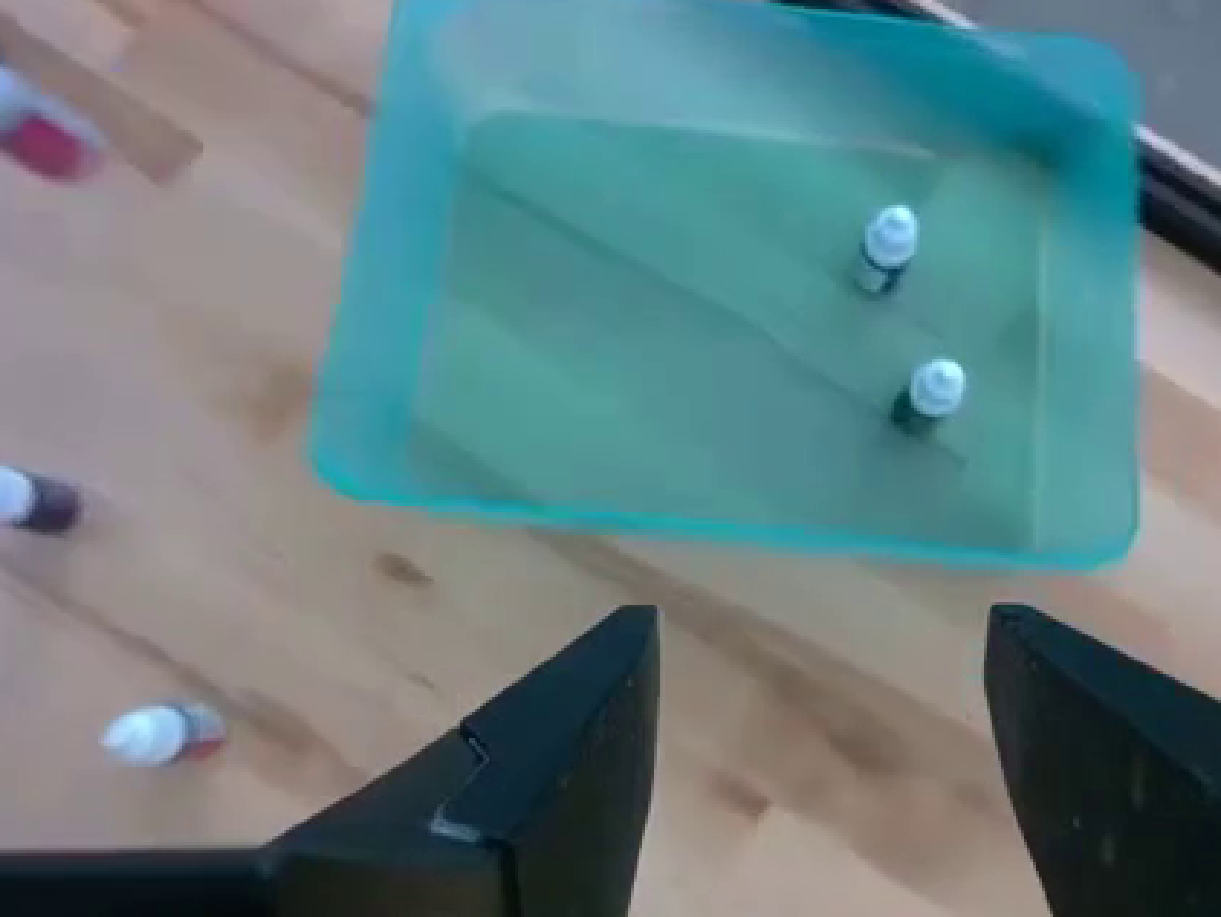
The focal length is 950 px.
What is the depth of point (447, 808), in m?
0.062
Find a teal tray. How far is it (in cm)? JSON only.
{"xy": [620, 360], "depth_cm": 36.0}
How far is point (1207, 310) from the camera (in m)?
0.382
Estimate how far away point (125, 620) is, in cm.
32.8
